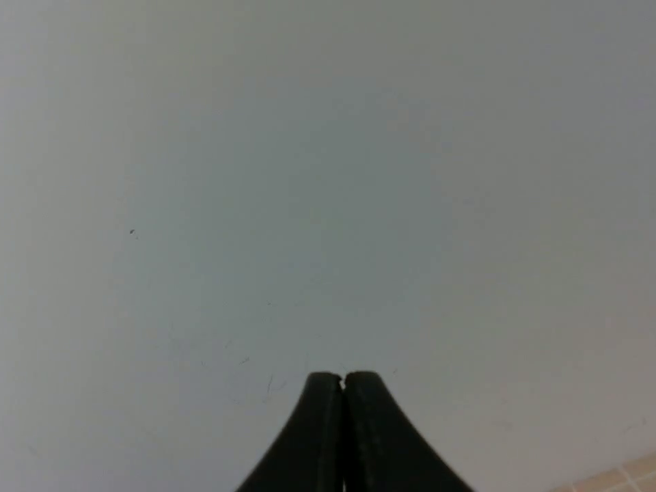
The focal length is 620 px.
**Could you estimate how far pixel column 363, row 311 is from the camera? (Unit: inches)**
23.5 inches.

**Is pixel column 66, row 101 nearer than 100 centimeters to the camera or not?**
Yes.

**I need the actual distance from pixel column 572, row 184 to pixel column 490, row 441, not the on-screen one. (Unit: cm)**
25.8 centimeters.

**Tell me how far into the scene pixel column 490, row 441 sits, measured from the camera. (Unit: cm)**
60.7 centimeters.

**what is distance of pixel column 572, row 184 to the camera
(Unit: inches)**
22.2 inches.

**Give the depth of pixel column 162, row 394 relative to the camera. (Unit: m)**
0.621 meters.

